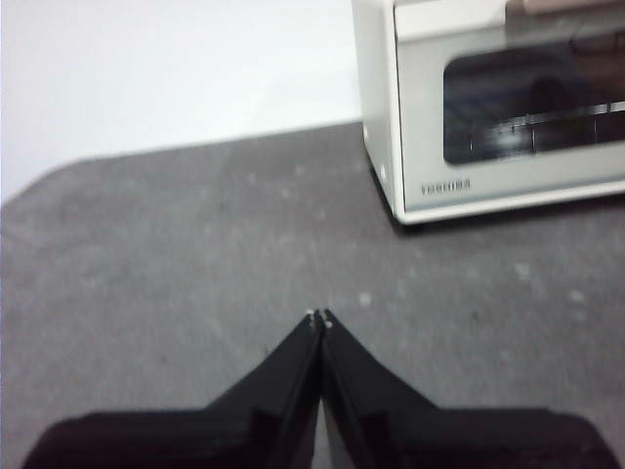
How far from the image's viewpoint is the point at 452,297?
32.9cm

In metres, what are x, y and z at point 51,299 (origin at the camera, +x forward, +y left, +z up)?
(0.409, 0.247, -0.059)

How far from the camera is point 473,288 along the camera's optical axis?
1.094 feet

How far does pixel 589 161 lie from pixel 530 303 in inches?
5.43

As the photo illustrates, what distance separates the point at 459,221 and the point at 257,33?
0.452 metres

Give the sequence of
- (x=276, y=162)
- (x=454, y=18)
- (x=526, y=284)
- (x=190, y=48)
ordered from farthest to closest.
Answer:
(x=190, y=48)
(x=276, y=162)
(x=526, y=284)
(x=454, y=18)

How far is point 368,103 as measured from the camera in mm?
458

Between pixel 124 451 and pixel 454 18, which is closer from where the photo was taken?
pixel 124 451

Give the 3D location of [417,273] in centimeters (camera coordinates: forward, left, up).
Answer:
(36.0, -7.9, -3.1)

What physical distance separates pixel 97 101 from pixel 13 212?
22.3 centimetres

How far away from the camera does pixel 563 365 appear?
26.3cm

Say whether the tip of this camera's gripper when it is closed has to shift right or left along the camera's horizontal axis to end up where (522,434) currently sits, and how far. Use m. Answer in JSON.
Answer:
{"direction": "right", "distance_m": 0.023}

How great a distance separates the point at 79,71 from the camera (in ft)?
2.287

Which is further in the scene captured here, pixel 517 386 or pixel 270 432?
pixel 517 386

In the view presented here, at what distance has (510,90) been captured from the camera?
328 millimetres

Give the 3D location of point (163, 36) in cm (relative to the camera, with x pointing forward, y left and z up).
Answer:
(67.6, 23.7, 30.1)

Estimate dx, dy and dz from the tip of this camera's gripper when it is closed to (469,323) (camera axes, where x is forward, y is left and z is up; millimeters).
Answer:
(180, -101, -31)

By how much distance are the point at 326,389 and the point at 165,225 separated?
43.9 cm

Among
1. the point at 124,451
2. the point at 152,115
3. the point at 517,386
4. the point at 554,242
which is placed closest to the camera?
the point at 124,451

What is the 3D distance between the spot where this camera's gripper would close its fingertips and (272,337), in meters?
0.206

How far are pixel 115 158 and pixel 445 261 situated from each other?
614mm

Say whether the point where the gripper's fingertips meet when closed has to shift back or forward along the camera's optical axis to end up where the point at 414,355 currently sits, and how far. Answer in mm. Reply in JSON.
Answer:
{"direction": "forward", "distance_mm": 164}

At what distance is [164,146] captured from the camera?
2.496ft

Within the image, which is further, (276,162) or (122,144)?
(122,144)

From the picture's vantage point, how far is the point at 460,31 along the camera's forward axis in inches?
11.99

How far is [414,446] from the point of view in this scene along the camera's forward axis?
0.052 meters
